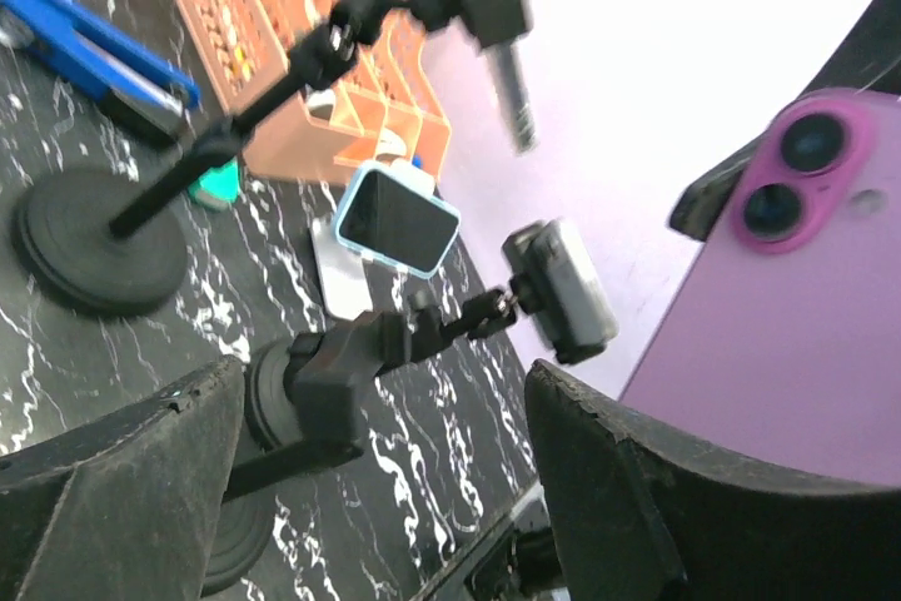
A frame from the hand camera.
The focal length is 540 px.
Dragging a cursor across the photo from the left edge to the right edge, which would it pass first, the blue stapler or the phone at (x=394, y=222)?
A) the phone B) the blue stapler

B

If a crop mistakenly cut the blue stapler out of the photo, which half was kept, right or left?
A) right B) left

A

